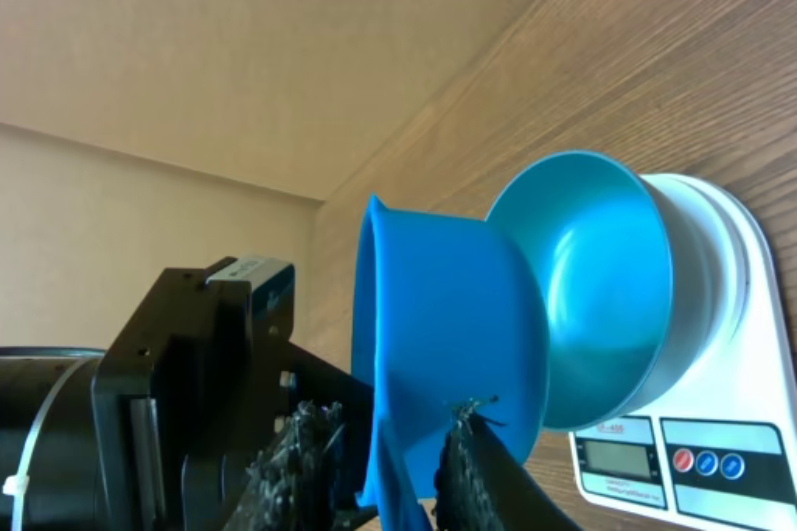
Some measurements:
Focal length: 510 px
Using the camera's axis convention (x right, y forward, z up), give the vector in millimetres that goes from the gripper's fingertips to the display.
[147, 245, -108]
